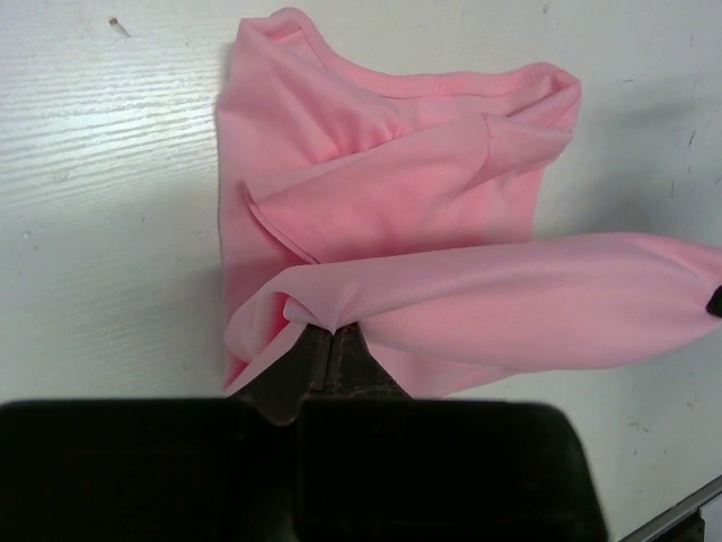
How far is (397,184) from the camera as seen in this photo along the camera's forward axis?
0.846 feet

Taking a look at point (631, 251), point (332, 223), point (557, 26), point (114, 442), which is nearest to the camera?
point (114, 442)

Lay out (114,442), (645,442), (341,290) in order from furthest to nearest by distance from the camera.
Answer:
(645,442) → (341,290) → (114,442)

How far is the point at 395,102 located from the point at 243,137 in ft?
0.305

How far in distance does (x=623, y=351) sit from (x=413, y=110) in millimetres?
173

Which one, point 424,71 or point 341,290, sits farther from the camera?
point 424,71

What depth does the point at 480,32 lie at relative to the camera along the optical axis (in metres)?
0.281

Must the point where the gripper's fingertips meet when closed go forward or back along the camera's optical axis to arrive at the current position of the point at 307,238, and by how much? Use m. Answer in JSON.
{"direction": "forward", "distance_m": 0.104}

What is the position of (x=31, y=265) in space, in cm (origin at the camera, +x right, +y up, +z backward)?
(-15.8, 0.5, -21.5)

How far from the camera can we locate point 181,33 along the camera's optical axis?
21.8 centimetres

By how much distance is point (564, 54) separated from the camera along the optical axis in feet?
1.016

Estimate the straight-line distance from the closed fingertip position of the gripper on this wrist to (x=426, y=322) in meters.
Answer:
0.031

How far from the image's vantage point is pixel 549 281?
6.45 inches

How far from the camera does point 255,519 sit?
0.049 metres

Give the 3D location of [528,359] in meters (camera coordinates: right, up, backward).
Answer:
(0.068, -0.032, -0.170)

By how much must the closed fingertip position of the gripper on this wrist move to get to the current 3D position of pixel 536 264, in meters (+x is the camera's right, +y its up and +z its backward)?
(0.073, 0.021, -0.013)

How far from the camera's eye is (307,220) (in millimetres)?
252

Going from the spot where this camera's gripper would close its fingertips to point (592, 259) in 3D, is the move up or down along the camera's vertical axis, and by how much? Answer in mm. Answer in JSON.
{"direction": "up", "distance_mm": 23}

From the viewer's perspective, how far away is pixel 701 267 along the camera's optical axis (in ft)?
0.634

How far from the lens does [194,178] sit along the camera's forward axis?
9.25 inches

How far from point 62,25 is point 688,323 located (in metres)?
0.315

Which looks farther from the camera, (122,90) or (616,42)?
(616,42)

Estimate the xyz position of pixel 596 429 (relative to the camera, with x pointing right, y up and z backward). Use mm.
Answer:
(230, -145, -413)

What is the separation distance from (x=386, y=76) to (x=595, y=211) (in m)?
0.209

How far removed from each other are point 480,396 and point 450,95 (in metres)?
0.222

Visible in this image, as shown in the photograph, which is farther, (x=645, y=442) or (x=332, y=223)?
(x=645, y=442)
